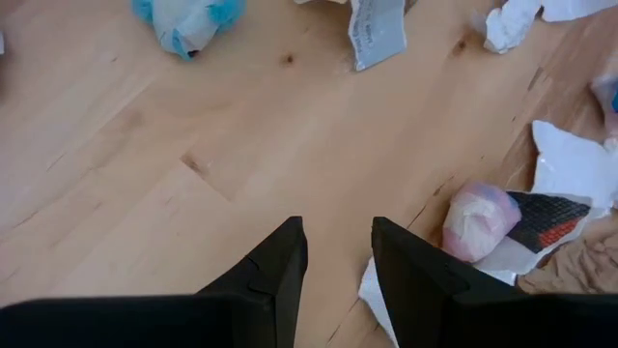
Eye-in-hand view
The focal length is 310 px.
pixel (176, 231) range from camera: 186 millimeters
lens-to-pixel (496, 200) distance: 201 millimeters
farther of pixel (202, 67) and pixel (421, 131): pixel (421, 131)
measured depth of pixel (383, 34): 220 millimeters
